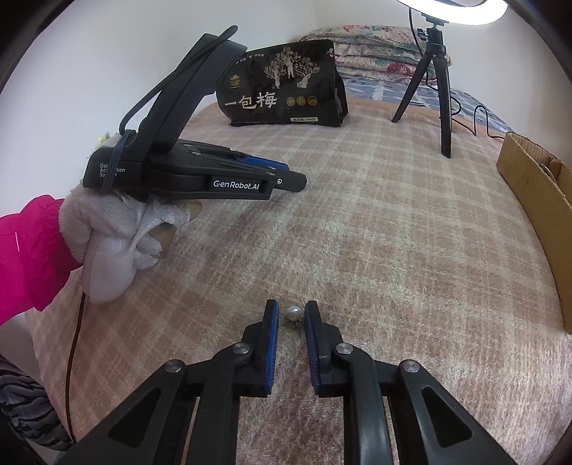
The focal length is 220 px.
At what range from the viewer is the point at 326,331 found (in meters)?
0.094

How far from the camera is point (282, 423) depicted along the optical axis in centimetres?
8.4

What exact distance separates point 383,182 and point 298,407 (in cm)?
19.5

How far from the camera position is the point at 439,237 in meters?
0.138

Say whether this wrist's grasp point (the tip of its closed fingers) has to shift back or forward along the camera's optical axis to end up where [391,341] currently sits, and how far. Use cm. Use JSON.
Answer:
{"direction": "back", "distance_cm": 2.7}

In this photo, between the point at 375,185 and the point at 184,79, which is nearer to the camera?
the point at 184,79

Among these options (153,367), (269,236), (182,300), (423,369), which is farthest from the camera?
(269,236)

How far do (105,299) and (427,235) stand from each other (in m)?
0.272

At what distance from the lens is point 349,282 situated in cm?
13.0

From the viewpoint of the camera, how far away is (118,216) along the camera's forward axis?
112 millimetres

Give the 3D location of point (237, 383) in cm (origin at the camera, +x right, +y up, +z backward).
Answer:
(-1.7, -4.6, -6.3)

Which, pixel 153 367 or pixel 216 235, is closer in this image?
pixel 153 367

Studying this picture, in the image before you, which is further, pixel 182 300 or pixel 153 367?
pixel 182 300

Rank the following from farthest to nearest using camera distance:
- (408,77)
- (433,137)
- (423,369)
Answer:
1. (408,77)
2. (433,137)
3. (423,369)

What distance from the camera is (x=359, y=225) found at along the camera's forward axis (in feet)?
0.519

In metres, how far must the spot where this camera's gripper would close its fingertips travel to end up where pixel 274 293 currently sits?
0.014

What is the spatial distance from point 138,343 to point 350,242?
0.173 metres

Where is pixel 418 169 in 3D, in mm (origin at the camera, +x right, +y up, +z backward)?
(144, 87, -199)

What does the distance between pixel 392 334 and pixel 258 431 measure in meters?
0.088

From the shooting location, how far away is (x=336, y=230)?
0.521 feet

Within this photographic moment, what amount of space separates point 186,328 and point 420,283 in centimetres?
15.4

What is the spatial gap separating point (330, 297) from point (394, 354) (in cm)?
5.1

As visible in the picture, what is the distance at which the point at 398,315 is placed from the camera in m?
0.111

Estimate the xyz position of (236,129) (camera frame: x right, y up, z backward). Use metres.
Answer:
(-0.095, 0.221, -0.358)

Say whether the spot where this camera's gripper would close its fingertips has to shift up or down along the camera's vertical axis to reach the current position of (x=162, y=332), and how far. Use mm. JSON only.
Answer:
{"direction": "down", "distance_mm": 22}

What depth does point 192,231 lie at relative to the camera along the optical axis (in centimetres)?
18.6

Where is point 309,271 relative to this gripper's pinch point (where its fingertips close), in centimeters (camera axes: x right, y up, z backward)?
(1.3, 2.2, -1.1)
